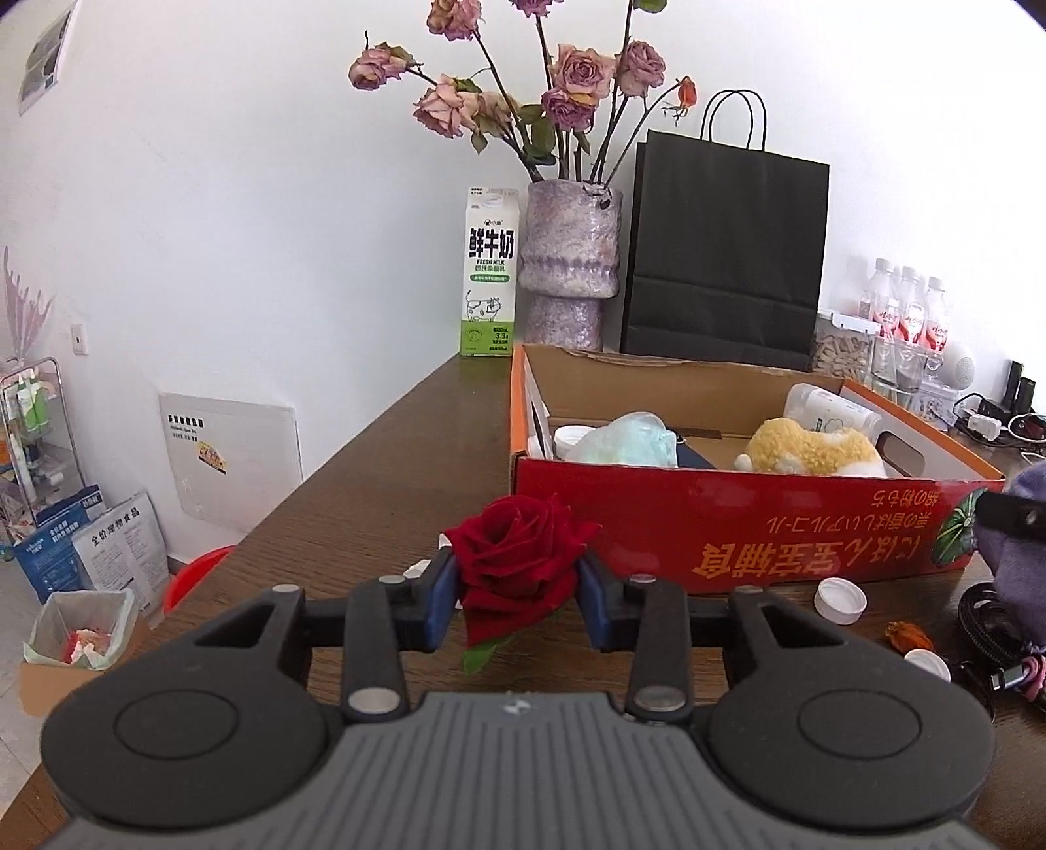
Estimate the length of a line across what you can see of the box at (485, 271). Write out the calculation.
True size ~ 6.9 cm
Edges: (464, 271), (516, 273)
Apparent size = sqrt((516 - 464)**2 + (273 - 271)**2) = 52 px
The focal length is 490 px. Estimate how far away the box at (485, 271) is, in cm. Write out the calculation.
Depth = focal length * true size / apparent size = 490 * 6.9 / 52 = 65.0 cm
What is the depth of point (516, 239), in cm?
60.7
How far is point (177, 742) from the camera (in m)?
0.04
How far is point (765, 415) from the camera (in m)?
0.42
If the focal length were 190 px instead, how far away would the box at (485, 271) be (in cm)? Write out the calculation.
Depth = focal length * true size / apparent size = 190 * 6.9 / 52 = 25.2 cm
